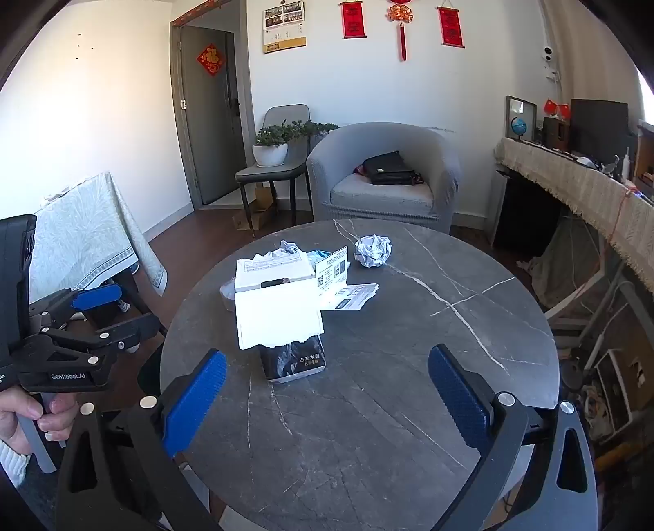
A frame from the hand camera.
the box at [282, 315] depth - 210 millimetres
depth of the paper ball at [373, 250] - 325 millimetres
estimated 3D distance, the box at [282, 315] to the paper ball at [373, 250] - 165 millimetres
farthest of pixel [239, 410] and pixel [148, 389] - pixel [148, 389]
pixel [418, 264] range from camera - 345 millimetres
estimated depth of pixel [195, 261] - 1407 millimetres
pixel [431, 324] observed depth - 251 millimetres
